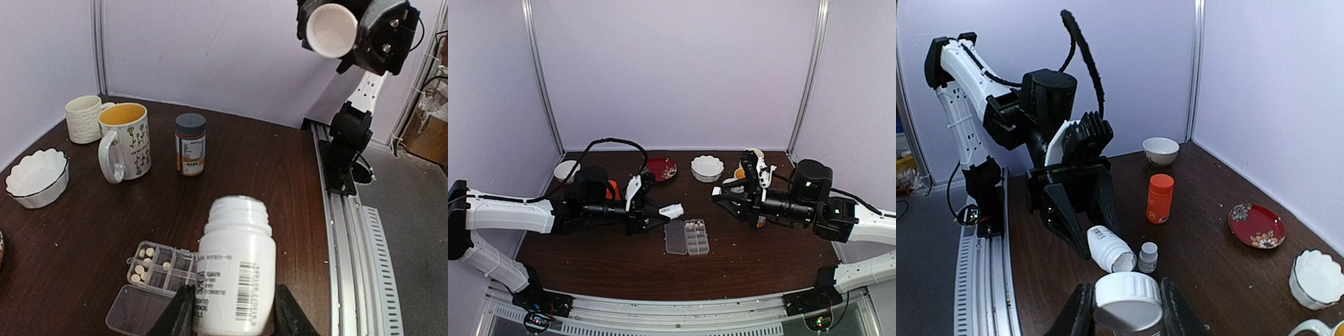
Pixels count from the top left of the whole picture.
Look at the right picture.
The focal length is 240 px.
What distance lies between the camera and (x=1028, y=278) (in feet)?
1.303

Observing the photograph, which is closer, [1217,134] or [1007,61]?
[1007,61]

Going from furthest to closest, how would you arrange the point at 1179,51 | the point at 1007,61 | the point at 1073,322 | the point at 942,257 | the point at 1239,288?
the point at 1179,51, the point at 1007,61, the point at 942,257, the point at 1239,288, the point at 1073,322

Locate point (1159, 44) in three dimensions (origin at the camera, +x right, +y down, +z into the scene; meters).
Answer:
(0.124, -0.426, 0.754)

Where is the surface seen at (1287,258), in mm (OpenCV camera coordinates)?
(368, 207, 419)

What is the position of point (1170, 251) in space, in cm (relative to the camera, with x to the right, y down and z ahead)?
(9.7, 17.8, 46.6)

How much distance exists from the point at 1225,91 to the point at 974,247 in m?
0.878

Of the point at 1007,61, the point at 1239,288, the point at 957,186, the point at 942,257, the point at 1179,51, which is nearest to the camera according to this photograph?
the point at 1239,288

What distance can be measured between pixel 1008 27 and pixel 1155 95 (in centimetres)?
55.7

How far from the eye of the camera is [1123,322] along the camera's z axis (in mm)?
81

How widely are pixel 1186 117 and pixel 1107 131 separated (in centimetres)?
82.0

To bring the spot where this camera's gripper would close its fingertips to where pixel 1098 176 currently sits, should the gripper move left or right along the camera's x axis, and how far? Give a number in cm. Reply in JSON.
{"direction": "left", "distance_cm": 2.9}

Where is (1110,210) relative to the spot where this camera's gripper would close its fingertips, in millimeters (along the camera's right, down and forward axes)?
(-15, -8, 153)

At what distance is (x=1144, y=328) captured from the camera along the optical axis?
0.083 meters

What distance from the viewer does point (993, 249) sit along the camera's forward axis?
447 millimetres

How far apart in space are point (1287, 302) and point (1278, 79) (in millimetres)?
569

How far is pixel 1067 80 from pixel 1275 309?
0.511m

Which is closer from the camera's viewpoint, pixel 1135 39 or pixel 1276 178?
pixel 1276 178

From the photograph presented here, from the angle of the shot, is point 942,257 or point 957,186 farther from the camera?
point 957,186

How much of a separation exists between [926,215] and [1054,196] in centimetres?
58.3

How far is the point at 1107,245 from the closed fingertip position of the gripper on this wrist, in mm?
114

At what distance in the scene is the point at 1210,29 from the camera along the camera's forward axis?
2.398ft

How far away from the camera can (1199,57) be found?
81.8cm

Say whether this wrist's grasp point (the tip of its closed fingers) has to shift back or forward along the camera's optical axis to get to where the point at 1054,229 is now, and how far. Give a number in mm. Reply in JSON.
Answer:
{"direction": "forward", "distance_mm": 156}

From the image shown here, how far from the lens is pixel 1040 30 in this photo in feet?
1.935

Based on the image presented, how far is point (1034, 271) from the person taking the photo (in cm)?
41.1

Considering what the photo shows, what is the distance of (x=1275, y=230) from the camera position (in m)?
0.486
